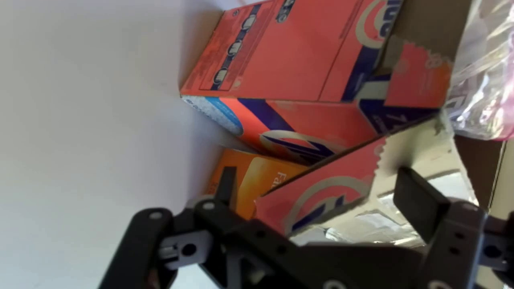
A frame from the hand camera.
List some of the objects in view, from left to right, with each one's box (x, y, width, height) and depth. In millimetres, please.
1. orange box: [181, 0, 290, 164], 174 mm
2. orange box: [208, 149, 99, 70], 268 mm

